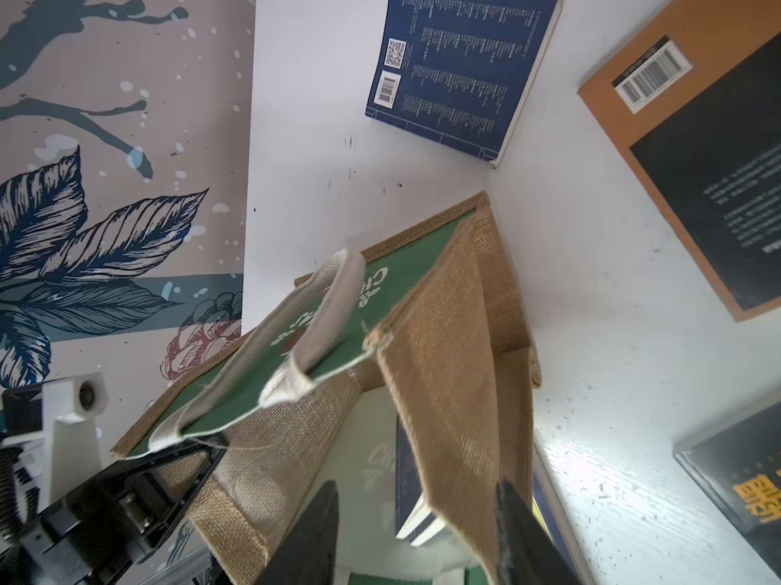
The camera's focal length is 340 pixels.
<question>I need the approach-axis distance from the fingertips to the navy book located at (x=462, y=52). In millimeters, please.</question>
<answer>It's 351 mm.</answer>
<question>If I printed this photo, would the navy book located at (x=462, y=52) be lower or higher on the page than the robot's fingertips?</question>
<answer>The navy book located at (x=462, y=52) is higher in the photo.</answer>
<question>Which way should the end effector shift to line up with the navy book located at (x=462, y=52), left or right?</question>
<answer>Right.</answer>
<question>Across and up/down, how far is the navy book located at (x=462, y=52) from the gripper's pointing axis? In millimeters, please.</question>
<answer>Move the gripper 43 mm to the right and 144 mm up.</answer>
